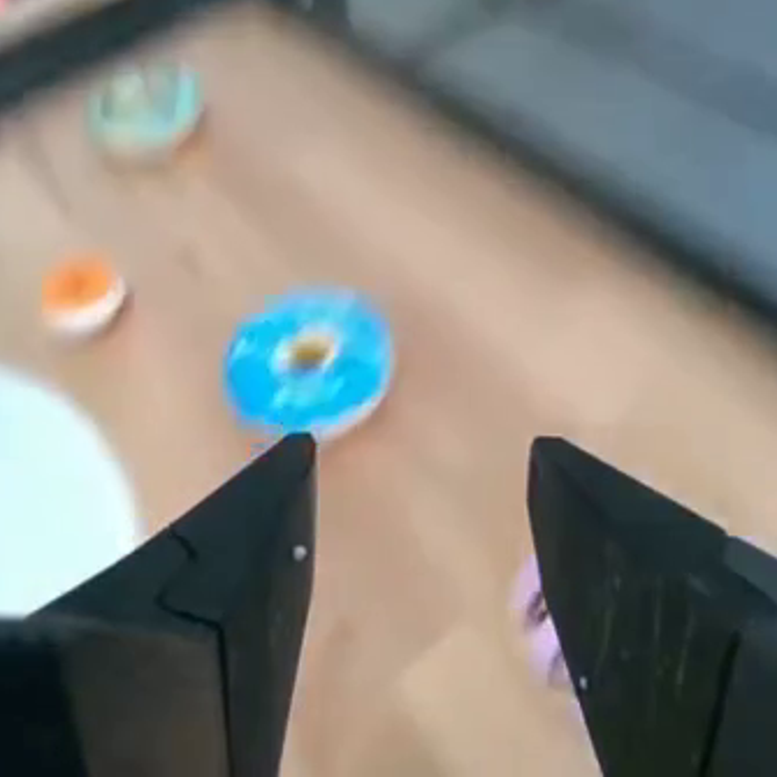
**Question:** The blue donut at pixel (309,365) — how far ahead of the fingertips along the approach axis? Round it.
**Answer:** 25 centimeters forward.

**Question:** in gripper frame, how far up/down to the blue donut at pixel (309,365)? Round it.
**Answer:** 8 centimeters down.

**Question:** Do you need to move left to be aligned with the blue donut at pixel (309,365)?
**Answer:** Yep

